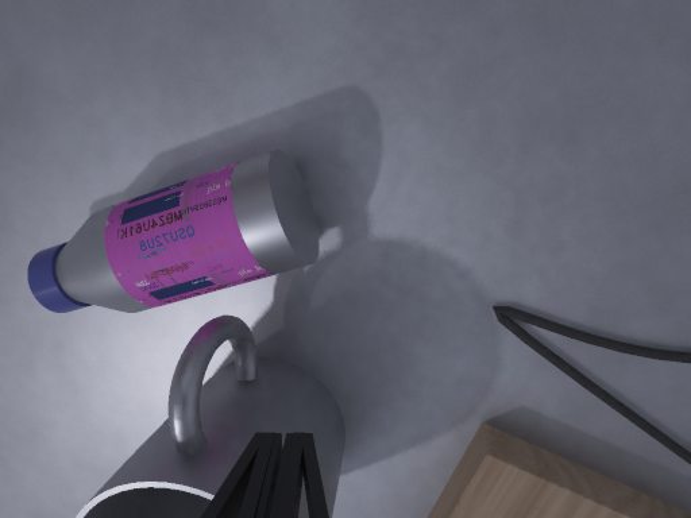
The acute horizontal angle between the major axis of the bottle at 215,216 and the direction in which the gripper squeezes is 19°.
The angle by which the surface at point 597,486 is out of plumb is 0°.
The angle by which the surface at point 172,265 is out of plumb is 77°.
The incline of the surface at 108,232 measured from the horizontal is 35°.
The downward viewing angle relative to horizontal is 71°.
